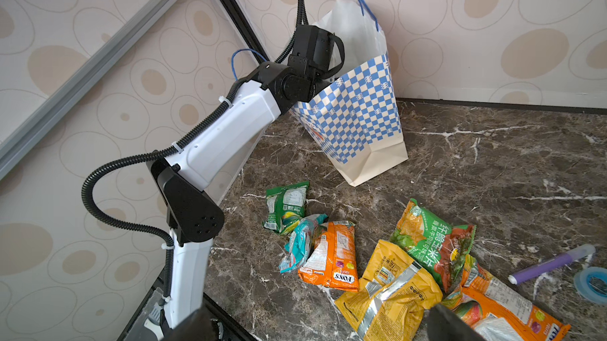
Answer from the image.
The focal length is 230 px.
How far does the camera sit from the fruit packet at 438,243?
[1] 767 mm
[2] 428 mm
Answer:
2
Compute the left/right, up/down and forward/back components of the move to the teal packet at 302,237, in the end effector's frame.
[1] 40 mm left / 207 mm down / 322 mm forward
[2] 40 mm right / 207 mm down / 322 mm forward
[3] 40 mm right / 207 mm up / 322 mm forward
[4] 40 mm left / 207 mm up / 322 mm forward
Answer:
1
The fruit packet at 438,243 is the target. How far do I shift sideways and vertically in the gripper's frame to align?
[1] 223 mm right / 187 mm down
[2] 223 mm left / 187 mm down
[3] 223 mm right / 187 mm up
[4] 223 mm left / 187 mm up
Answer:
1
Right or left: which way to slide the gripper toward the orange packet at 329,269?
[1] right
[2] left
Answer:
1
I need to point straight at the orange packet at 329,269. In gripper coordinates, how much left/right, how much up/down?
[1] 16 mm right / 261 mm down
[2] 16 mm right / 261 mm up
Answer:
1
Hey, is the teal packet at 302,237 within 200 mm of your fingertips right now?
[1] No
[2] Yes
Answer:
1
